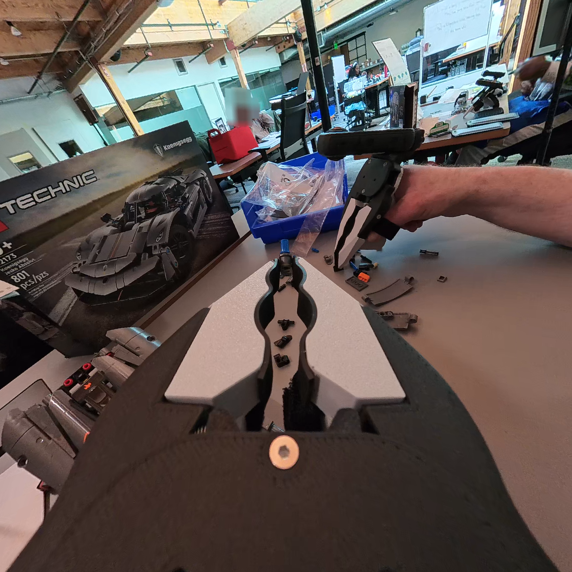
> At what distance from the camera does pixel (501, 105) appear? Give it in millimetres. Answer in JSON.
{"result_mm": 1396}
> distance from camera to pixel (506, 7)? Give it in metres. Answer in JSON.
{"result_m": 3.695}
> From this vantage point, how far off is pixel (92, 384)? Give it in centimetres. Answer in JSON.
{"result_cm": 19.6}
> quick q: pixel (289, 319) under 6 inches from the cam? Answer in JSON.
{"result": false}
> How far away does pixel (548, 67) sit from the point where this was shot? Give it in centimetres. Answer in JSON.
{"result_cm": 121.3}
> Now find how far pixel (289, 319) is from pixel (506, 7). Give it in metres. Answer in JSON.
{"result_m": 6.453}
